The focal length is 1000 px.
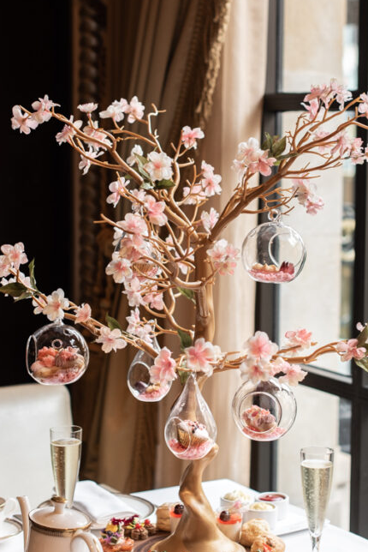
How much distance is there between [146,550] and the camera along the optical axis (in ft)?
5.58

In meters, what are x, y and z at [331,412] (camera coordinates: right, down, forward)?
(0.40, 0.37, 2.73)

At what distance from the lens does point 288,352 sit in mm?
1551

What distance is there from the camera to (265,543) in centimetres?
168

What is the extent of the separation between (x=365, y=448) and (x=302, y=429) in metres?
0.43

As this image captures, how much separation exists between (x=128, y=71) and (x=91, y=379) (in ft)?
3.17

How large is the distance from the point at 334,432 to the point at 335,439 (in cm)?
2

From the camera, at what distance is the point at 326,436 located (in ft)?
9.18

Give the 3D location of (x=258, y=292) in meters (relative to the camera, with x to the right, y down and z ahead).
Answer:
(0.21, 0.05, 2.76)

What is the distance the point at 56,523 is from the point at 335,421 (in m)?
1.39

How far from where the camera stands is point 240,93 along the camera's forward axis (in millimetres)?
2561

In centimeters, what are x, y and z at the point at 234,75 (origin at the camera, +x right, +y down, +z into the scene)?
(13, -51, 255)

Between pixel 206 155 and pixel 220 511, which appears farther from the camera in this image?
pixel 206 155

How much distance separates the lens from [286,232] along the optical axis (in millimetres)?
1551

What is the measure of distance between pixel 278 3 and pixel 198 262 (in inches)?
51.8

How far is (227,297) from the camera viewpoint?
2536 mm

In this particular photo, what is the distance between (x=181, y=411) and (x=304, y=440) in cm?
137

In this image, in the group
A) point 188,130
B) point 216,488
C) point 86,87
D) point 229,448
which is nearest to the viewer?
point 188,130

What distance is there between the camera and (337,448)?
2.78 m

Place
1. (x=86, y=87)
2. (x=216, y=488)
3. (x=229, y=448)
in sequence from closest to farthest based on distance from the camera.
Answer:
(x=216, y=488) → (x=229, y=448) → (x=86, y=87)

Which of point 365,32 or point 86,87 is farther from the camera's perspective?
point 86,87

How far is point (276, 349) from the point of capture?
1396mm

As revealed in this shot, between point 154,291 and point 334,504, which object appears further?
point 334,504
